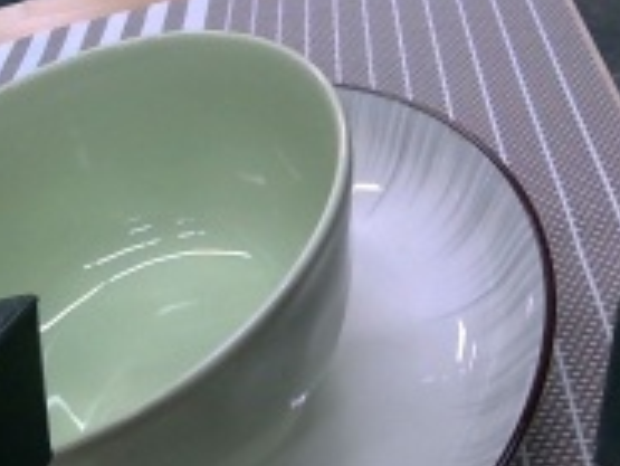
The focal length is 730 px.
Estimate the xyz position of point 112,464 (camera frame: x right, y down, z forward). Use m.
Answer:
(-0.032, 0.037, 0.112)

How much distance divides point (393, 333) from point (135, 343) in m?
0.070

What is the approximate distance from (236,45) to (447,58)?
0.431 feet

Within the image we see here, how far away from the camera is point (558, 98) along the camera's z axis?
0.252 meters

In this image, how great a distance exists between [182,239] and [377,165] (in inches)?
2.46

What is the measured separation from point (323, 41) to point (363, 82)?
0.127 ft

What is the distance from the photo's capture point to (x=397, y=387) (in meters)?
0.178

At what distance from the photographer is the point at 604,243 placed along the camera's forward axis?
0.203m

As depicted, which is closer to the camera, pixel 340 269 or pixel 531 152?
pixel 340 269

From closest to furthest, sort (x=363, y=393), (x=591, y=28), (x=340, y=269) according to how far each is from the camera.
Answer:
(x=340, y=269)
(x=363, y=393)
(x=591, y=28)

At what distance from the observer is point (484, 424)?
0.151 metres

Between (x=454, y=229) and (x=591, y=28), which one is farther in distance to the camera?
(x=591, y=28)

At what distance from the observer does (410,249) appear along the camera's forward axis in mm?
205

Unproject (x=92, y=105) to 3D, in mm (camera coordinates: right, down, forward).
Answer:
(-58, -33, 192)

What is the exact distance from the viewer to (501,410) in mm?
146

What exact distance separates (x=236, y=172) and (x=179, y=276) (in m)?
0.034

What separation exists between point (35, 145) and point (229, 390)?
0.109m

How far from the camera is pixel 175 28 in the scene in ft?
1.174

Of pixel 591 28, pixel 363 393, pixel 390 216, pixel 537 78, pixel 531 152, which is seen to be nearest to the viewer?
pixel 363 393

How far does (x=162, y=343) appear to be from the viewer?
19.5 cm

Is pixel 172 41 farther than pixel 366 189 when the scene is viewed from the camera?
No

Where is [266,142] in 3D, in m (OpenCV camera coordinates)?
(-0.011, -0.022, 0.180)

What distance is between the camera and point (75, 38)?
1.242ft
